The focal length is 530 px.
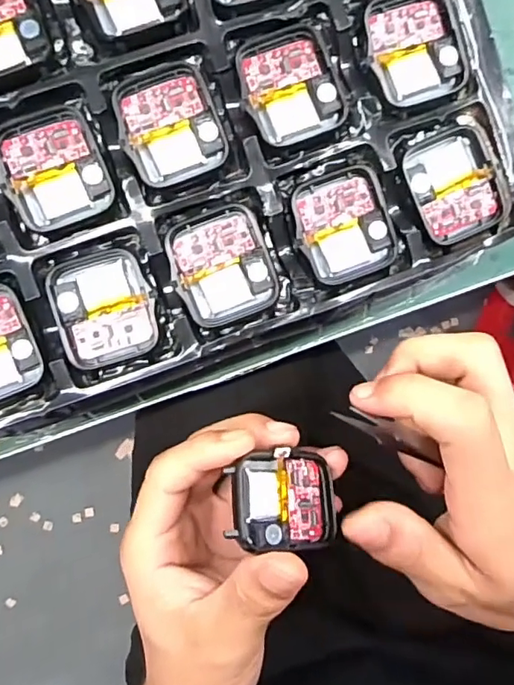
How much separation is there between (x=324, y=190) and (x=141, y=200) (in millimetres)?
73

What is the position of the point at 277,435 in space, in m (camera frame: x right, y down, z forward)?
(0.008, 0.037, 0.215)

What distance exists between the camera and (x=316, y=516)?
20.9 cm

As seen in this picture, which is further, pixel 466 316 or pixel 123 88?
pixel 466 316

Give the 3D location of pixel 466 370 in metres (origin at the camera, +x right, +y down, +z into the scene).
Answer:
(0.081, 0.011, 0.205)

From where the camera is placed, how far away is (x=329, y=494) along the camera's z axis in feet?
0.703

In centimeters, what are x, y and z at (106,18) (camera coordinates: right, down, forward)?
(-5.8, -12.4, 20.4)

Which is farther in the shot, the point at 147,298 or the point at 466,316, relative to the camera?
the point at 466,316

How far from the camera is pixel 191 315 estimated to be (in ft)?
0.681

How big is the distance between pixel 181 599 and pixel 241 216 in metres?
0.157

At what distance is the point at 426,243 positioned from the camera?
0.217 metres

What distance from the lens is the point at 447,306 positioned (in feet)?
3.402

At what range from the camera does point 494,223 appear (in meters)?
0.220

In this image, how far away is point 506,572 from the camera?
0.651 feet

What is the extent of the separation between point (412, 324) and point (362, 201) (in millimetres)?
856

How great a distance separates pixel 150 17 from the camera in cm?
20.6

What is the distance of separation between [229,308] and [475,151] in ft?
0.395

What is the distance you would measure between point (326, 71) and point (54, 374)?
0.159 m

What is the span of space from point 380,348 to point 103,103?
2.869 ft

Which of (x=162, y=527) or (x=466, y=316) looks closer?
(x=162, y=527)

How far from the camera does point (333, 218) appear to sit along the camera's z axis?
8.43 inches
